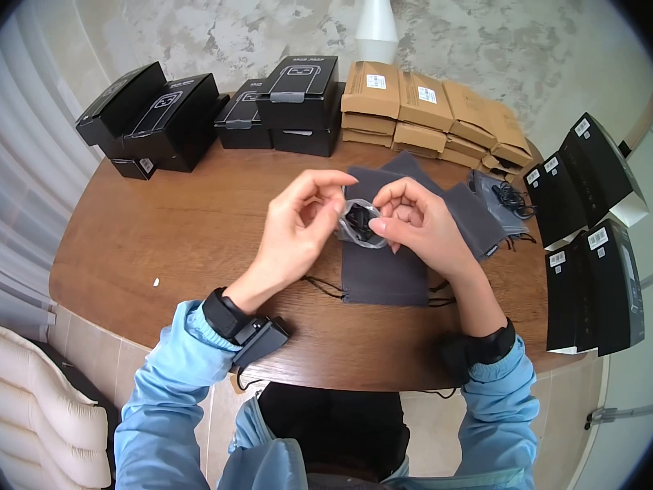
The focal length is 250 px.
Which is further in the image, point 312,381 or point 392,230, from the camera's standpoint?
point 312,381

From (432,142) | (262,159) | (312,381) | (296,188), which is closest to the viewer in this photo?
(296,188)

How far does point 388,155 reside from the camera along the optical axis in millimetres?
420

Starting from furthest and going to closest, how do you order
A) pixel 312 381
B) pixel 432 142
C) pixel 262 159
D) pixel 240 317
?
pixel 262 159, pixel 432 142, pixel 312 381, pixel 240 317

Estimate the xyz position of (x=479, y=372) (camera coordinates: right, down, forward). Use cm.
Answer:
(17.8, 14.4, 22.2)

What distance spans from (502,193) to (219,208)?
49.1 cm

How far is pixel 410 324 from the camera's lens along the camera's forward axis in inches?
11.43

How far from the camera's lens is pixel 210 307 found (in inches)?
8.41

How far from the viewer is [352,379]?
0.265 metres

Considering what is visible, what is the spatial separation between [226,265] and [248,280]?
0.119m

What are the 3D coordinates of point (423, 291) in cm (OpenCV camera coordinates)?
(12.8, 6.1, 31.0)

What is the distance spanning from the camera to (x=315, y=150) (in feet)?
1.329

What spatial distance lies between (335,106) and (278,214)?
0.267 m

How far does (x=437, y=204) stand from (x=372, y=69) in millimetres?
299

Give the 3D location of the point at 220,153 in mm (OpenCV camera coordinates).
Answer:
(-196, -173, 416)

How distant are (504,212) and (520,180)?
0.567 feet

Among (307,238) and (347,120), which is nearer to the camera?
(307,238)

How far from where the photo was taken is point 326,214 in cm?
22.6

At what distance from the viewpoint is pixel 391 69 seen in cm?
35.9

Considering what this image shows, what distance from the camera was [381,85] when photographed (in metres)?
0.332

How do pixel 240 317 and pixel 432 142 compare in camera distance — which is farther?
pixel 432 142

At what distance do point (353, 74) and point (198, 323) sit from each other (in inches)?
16.87

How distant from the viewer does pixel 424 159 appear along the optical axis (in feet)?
1.365
